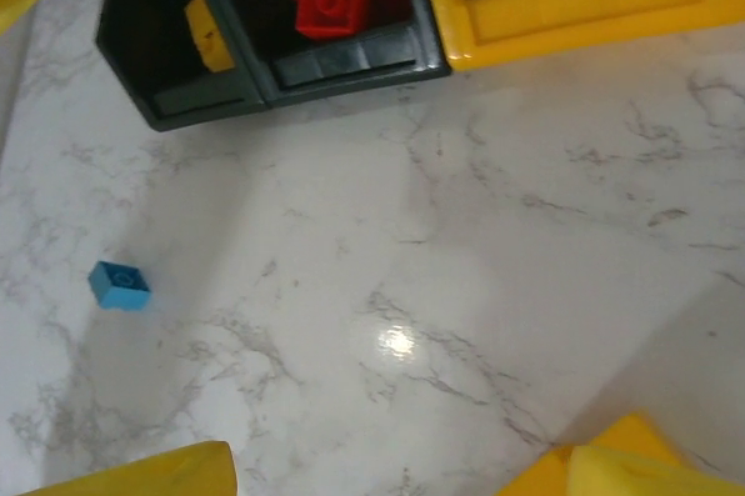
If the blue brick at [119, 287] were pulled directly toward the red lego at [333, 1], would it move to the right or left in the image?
right

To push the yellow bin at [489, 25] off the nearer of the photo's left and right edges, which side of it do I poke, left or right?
left

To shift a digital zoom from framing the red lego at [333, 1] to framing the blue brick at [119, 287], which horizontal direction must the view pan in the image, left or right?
left

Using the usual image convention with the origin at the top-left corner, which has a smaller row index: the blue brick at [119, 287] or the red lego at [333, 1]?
the red lego

